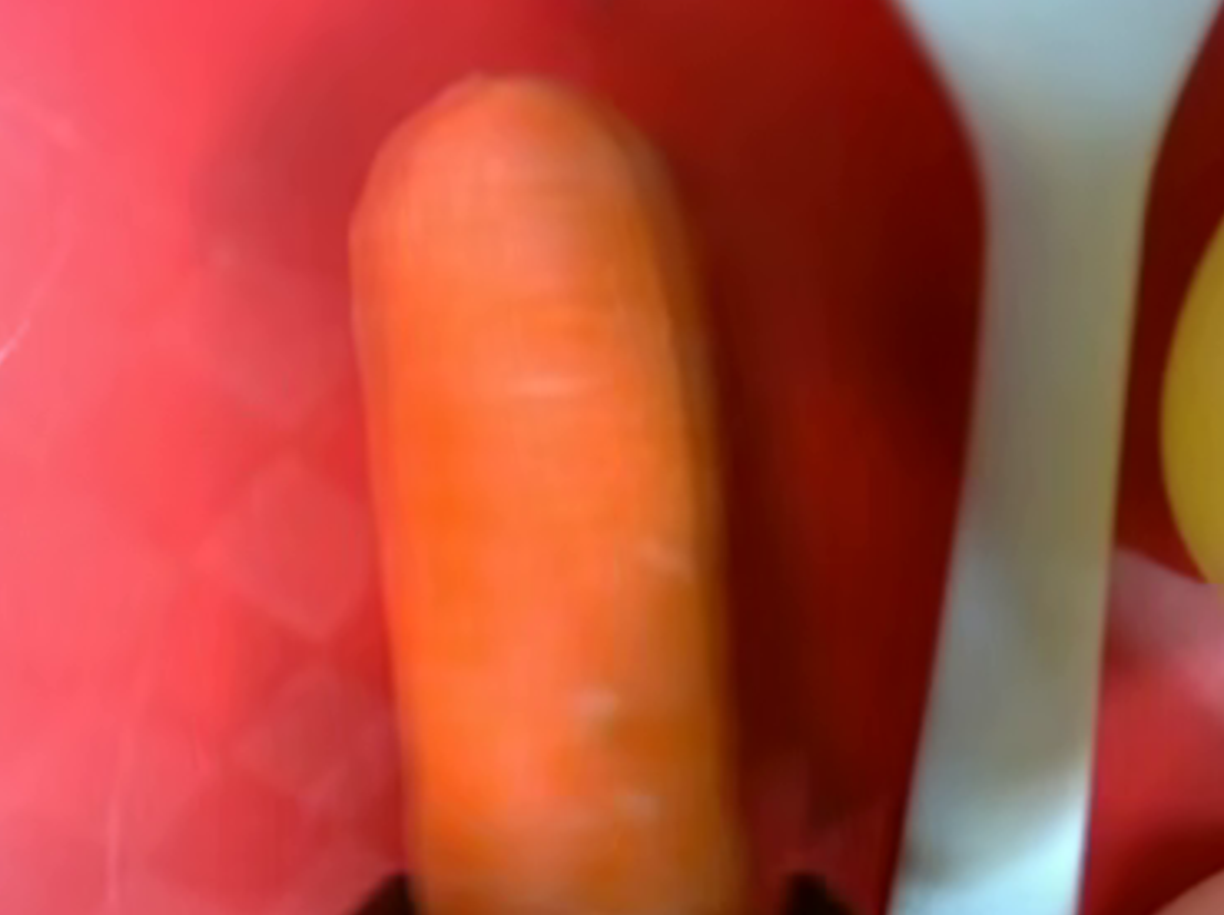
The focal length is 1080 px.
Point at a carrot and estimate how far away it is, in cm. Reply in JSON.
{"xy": [529, 333], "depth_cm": 7.3}
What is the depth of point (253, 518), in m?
0.085
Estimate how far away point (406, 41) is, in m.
0.076
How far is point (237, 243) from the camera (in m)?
0.078
